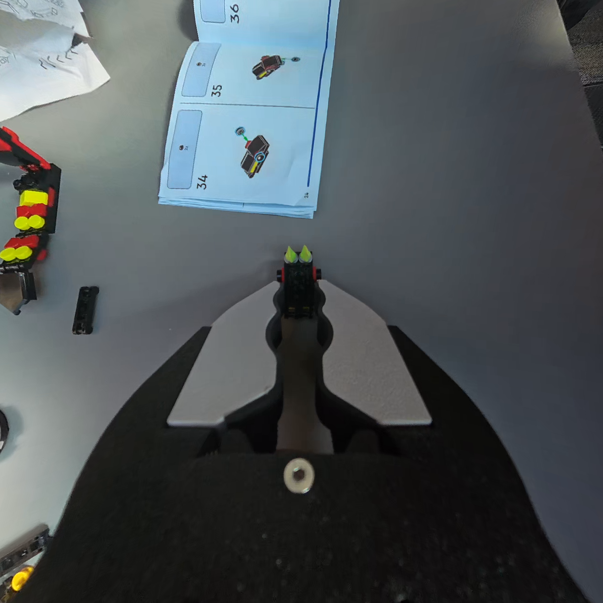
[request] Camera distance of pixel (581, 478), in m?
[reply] approximately 0.128 metres
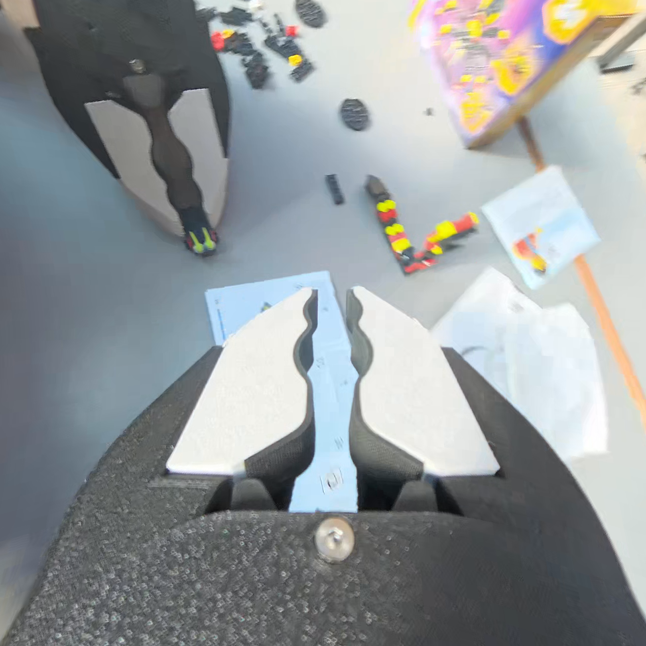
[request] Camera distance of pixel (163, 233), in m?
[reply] approximately 0.257 metres
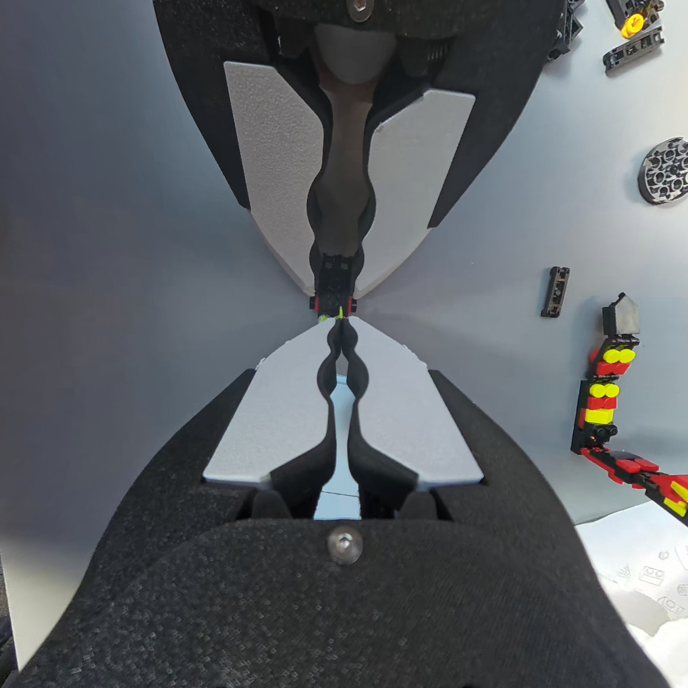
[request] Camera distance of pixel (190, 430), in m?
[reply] approximately 0.073 metres
